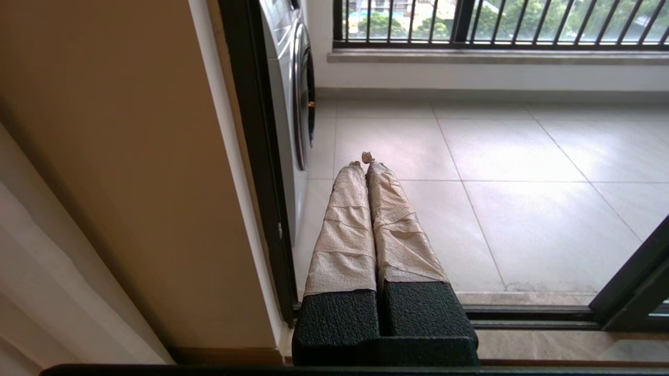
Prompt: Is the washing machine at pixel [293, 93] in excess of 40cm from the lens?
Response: yep

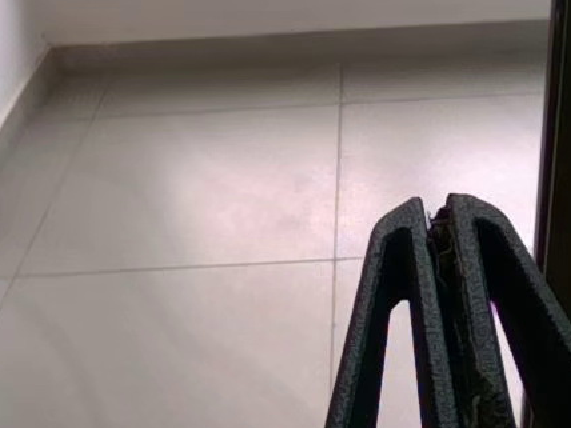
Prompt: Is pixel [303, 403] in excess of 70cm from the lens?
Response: yep

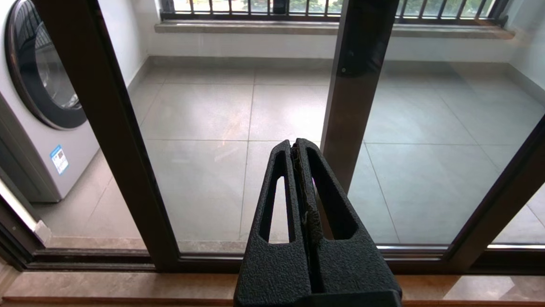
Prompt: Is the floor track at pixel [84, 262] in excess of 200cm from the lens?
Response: nope

